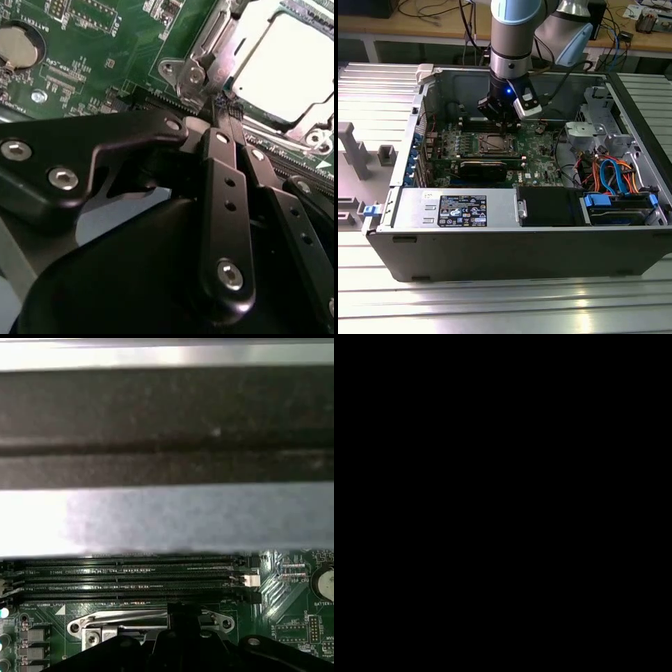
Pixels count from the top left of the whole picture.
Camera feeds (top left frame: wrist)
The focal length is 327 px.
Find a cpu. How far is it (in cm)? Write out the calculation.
Location: (290, 62)
Opposite edges: (267, 112), (318, 30)
Span in the image = sqrt((318 - 267)**2 + (112 - 30)**2) = 97 px
True span ~ 4.3 cm
Distance = focal length * true span / span in the image = 327 * 4.3 / 97 = 14.5 cm
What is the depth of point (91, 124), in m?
0.092
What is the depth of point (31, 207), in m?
0.066
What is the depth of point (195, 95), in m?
0.159
